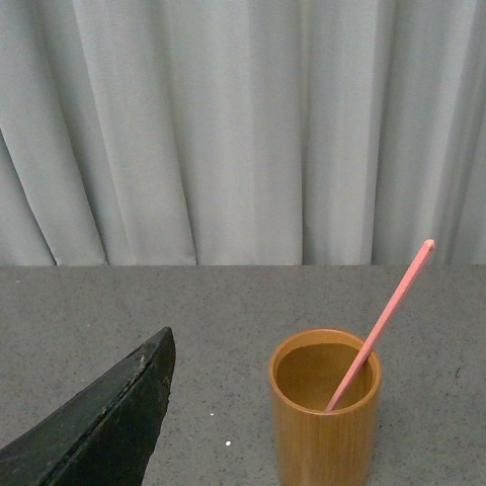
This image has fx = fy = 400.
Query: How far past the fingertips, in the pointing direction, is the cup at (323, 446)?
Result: About 9.7 centimeters along the axis.
